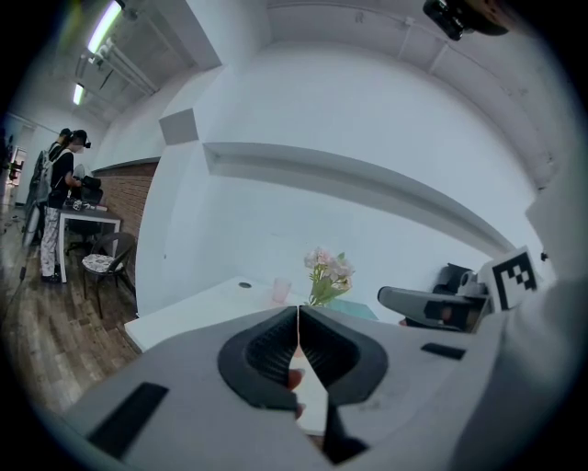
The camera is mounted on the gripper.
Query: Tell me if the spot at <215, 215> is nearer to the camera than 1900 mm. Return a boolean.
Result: true
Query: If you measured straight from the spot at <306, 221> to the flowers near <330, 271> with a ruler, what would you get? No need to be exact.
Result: I get 454 mm.
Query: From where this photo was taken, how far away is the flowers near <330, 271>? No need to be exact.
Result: Somewhere near 311 mm.
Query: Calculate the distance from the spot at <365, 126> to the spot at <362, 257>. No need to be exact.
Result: The distance is about 700 mm.
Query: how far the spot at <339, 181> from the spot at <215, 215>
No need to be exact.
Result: approx 773 mm
